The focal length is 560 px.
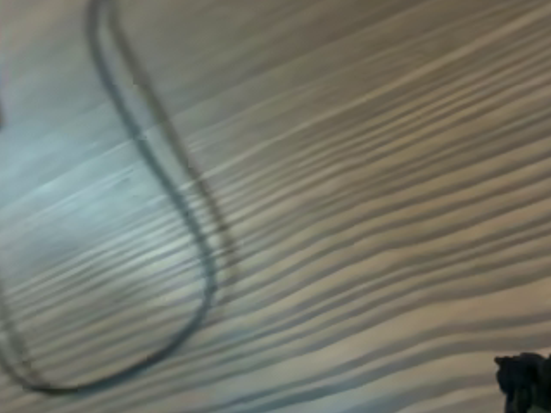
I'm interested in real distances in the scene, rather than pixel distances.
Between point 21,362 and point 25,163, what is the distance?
127mm

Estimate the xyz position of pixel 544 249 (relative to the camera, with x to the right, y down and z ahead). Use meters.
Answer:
(0.115, 0.018, 0.250)

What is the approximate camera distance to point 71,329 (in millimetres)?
334

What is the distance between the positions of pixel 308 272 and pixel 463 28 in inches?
5.29

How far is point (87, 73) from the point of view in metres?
0.308

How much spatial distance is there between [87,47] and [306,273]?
0.572 feet

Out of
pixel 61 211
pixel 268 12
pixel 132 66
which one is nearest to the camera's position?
pixel 268 12

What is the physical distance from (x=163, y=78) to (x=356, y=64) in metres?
0.103

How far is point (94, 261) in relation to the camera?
1.058 ft

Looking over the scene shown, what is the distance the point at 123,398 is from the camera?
329 mm

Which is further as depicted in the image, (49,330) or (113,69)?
(49,330)

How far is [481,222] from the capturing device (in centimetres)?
25.7

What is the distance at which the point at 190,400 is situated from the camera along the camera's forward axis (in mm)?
315

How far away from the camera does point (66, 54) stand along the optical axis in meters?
0.310

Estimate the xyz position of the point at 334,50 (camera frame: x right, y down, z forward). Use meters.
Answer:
(0.027, -0.074, 0.265)

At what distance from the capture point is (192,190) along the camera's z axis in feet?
0.975

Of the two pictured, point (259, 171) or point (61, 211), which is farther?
point (61, 211)

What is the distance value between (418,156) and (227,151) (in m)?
0.095

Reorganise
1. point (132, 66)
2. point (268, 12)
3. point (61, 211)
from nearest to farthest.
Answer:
point (268, 12) → point (132, 66) → point (61, 211)

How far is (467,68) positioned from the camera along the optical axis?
0.249 metres

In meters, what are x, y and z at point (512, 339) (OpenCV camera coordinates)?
(0.105, 0.059, 0.260)

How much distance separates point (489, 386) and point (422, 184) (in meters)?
0.097

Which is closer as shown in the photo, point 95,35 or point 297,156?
point 297,156
